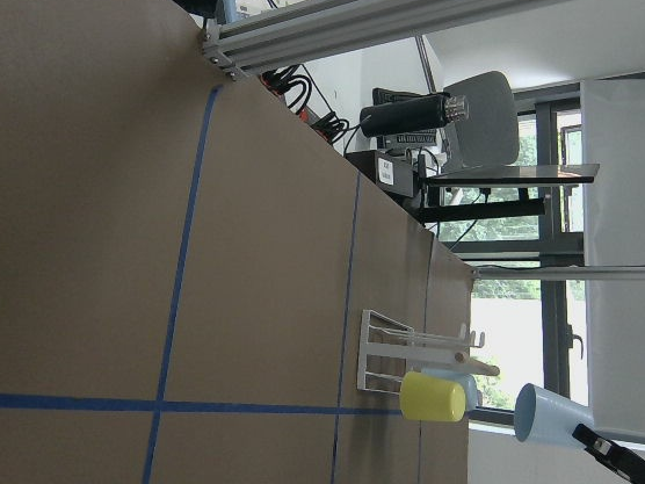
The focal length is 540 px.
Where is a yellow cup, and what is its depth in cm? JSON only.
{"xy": [429, 397], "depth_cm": 84.0}
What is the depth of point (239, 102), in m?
0.661
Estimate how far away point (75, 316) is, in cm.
45.0
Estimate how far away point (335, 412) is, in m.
0.824
